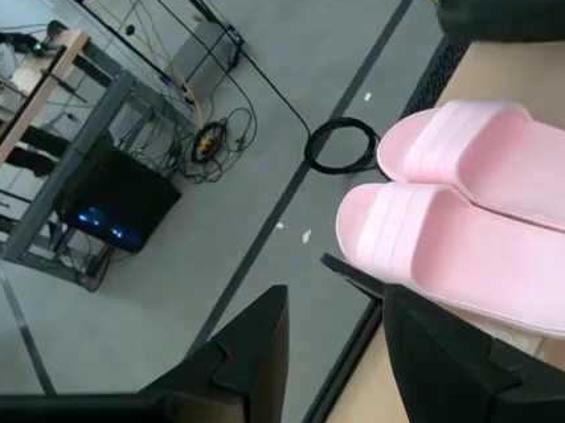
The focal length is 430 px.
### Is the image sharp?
No, it's a little soft, though the main objects are still clear.

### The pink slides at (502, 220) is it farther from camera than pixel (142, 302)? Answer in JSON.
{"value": false}

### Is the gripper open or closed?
The gripper is open, with a gap between its fingers.

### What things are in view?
Pink slides on a tan surface, black gripper fingers, a coiled black cable, tangled wires, and a black computer case with blue lights by a workbench.

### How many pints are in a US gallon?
8 pints

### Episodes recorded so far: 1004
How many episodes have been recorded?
1004 episodes have been recorded so far.

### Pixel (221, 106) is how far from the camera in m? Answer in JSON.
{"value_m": 2.71}

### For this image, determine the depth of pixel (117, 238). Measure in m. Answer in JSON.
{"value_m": 2.45}

